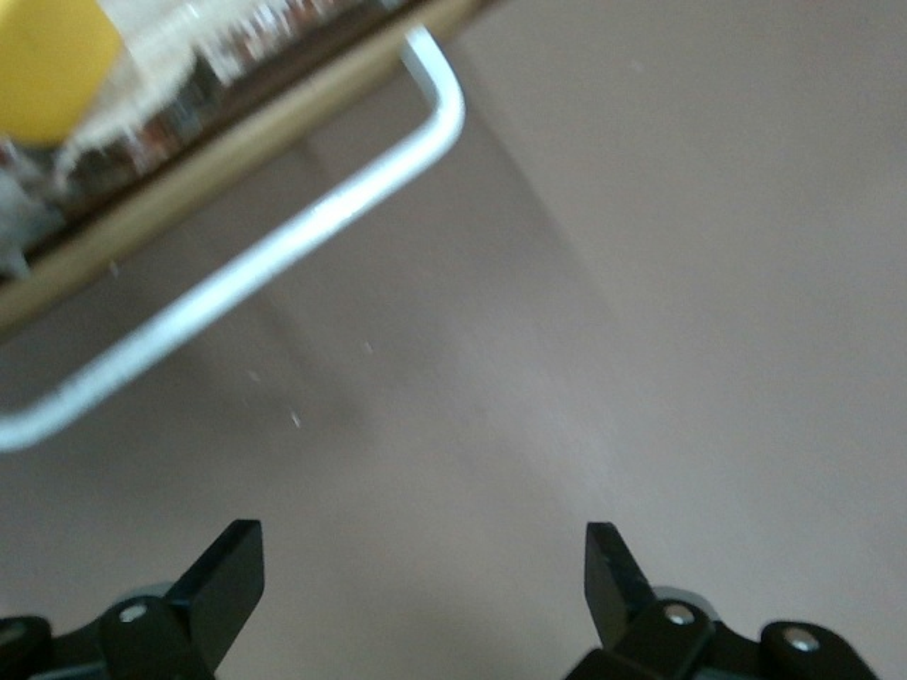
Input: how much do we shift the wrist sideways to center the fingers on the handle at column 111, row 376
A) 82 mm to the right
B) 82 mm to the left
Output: B
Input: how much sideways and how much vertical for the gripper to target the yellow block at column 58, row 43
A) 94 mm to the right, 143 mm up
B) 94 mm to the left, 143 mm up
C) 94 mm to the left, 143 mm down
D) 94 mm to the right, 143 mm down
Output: B
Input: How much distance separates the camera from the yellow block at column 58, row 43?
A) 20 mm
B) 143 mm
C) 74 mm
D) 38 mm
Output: B
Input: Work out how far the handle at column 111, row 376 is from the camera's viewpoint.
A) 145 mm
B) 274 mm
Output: A
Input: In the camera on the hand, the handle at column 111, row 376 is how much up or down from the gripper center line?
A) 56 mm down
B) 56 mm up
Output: B
